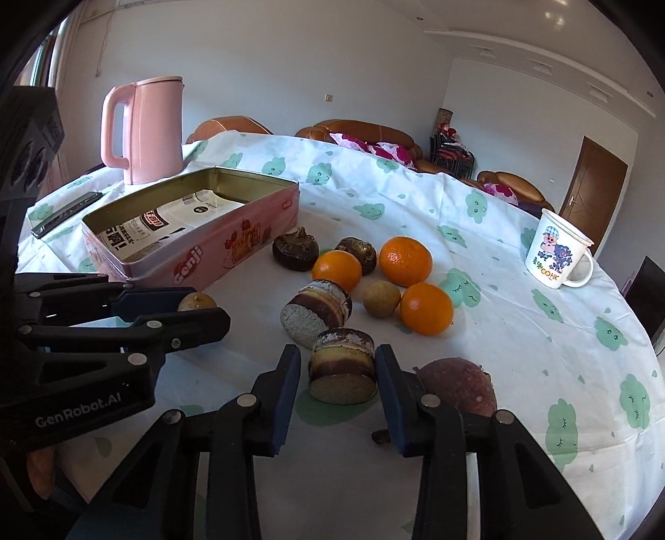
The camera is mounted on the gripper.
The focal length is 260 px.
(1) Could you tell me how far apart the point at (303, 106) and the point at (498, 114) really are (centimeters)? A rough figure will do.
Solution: Close to 315cm.
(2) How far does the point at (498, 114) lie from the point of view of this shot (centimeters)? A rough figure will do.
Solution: Somewhere near 280cm.
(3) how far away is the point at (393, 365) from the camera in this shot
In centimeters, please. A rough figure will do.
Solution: The point at (393, 365) sits about 10cm away.
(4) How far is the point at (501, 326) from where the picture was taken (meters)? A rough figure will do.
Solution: About 0.19m.
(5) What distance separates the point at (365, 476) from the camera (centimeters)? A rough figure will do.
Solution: I'd estimate 9cm.
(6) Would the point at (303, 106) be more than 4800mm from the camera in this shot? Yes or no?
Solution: no
